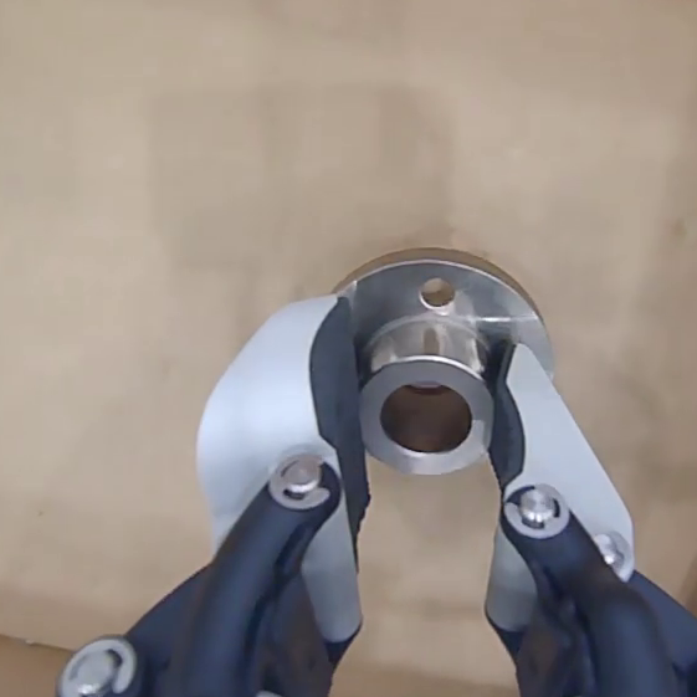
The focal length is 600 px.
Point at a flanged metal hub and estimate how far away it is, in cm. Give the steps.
Position in the image: (418, 418)
Endpoints: (434, 250), (468, 465)
Apparent size = √((468 - 434)² + (465 - 250)²) = 218 px
Physical size ≈ 4.8 cm
Depth = focal length · physical size / apparent size = 600 · 4.8 / 218 = 13.2 cm
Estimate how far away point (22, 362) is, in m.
0.147
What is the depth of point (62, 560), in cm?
16.3
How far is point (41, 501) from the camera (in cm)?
15.8
